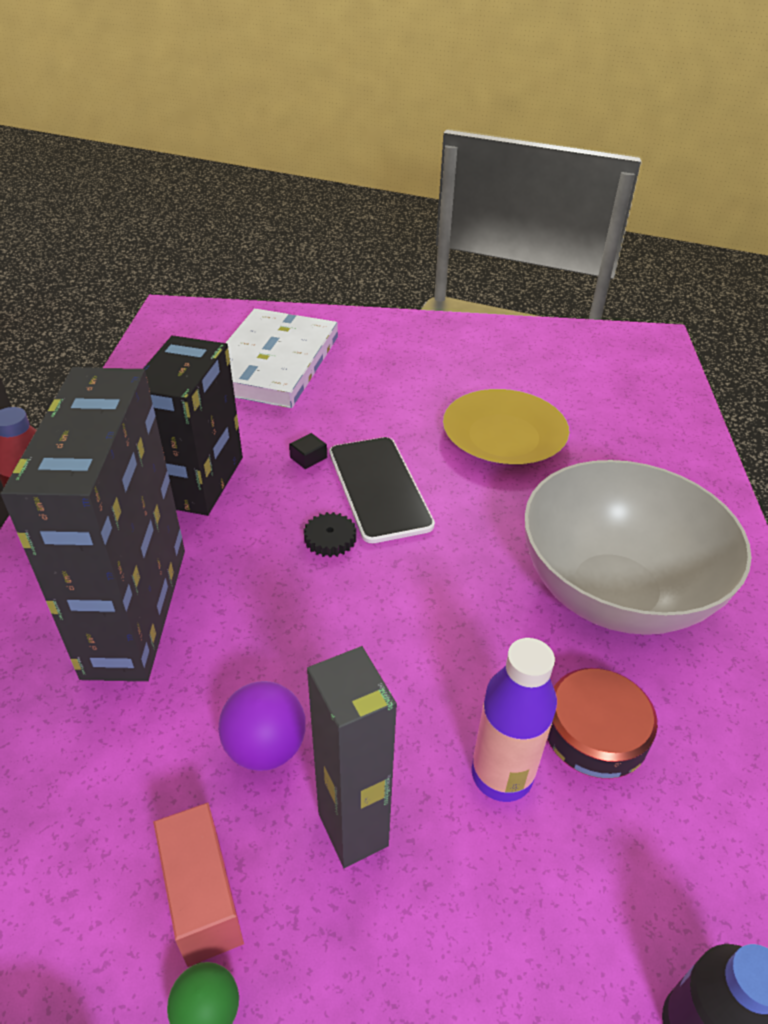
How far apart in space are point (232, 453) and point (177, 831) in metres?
0.44

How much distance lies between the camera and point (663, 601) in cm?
73.5

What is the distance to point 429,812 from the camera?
58.4 centimetres

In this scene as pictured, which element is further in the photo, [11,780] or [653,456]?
[653,456]

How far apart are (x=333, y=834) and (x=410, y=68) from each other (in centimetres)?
346.4

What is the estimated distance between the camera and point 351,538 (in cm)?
77.9

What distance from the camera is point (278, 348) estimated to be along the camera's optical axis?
40.16 inches

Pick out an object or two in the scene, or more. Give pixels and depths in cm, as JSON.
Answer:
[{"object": "can", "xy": [602, 723], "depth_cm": 60.3}]

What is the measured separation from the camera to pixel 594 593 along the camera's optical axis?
29.24 inches

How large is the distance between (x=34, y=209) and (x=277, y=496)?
322.9 centimetres

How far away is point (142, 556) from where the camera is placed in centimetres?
63.7

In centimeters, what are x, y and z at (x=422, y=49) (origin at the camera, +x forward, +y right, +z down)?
(322.3, 16.0, -192.6)

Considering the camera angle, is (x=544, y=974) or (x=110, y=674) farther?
(x=110, y=674)

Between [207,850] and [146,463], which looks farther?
[146,463]

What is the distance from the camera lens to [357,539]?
79.6 cm

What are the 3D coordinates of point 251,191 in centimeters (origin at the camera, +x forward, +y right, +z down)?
(362.4, -62.1, -150.1)

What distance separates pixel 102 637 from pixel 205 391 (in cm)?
26.0

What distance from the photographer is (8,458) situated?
0.73 metres
